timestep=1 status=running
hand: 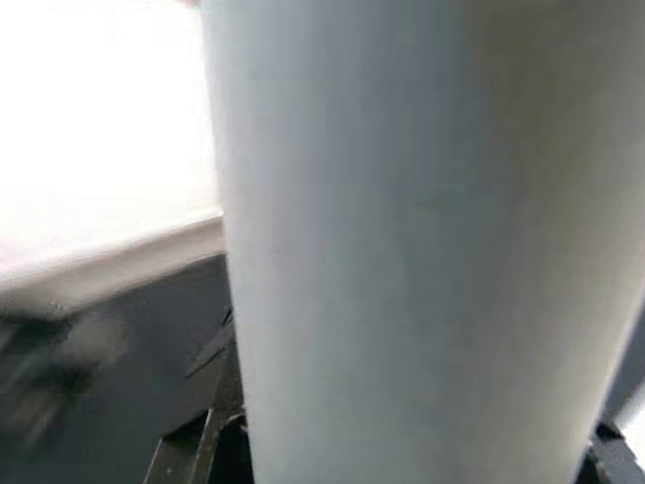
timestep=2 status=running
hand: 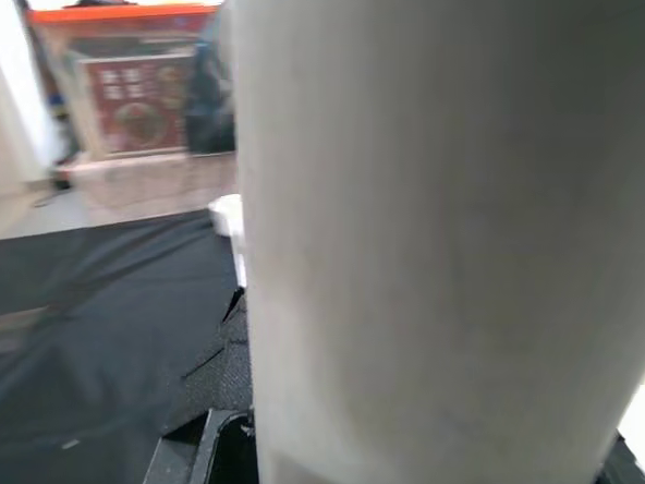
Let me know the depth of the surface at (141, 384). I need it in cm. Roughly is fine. I'd estimate 33 cm.
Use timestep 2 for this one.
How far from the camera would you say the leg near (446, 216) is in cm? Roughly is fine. Approximately 4 cm.
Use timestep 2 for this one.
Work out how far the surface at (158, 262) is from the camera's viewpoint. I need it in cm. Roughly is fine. Maybe 49 cm.
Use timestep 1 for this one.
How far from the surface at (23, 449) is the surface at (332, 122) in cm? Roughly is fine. 29 cm or so.
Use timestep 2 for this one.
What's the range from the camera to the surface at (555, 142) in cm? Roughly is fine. 4 cm.
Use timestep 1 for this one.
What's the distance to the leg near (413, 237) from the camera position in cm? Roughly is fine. 5 cm, roughly.
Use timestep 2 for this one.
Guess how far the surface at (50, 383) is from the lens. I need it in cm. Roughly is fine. 34 cm from the camera.
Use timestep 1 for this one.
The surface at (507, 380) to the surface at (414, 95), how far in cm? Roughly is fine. Roughly 3 cm.
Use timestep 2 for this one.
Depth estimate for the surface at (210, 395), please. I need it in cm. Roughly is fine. About 7 cm.
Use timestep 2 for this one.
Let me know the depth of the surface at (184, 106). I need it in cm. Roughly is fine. The surface at (184, 106) sits about 87 cm away.
